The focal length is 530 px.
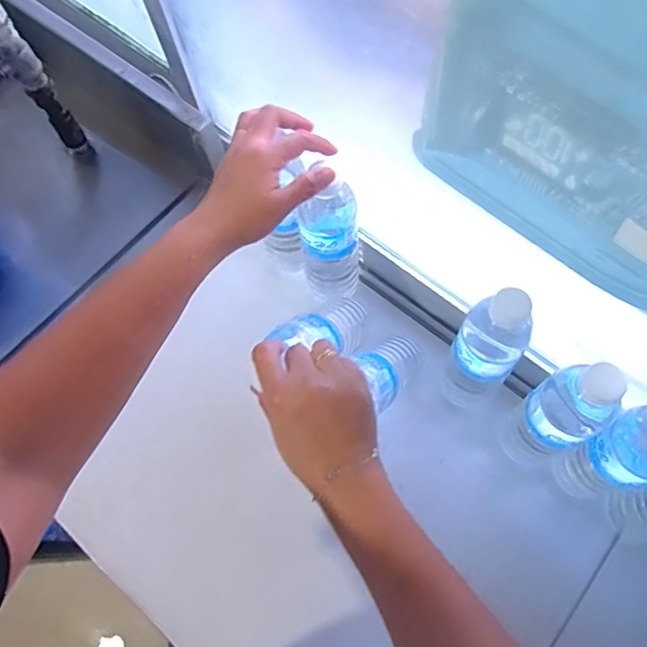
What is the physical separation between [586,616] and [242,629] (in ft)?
1.104

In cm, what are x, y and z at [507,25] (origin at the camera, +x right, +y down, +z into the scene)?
(10.3, -16.6, 29.5)

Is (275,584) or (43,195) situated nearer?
(275,584)

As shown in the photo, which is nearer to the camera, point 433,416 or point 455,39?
point 455,39

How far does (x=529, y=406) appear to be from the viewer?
45.9cm

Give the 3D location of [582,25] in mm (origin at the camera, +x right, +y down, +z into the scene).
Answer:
(132, -151, 266)

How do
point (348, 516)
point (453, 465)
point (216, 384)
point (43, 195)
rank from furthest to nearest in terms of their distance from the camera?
point (43, 195)
point (216, 384)
point (453, 465)
point (348, 516)

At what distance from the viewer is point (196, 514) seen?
578 millimetres

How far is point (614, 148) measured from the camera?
30.1 cm

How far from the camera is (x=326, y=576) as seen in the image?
53.5cm

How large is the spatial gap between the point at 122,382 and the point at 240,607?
11.60 inches

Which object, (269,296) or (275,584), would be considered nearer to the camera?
(275,584)

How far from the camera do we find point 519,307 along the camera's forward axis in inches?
16.06

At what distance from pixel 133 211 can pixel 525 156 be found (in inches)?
23.41

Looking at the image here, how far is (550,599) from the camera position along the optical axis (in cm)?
50.0

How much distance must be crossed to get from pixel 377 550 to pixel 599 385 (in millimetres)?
202

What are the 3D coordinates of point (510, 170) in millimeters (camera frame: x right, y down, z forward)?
(132, -107, 369)

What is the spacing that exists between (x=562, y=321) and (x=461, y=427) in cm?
21.2

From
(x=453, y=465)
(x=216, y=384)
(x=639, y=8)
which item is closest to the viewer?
(x=639, y=8)

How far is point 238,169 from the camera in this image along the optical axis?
1.435 feet

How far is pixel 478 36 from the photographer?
0.313m

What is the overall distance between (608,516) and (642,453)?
152mm

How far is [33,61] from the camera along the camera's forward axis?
589 millimetres
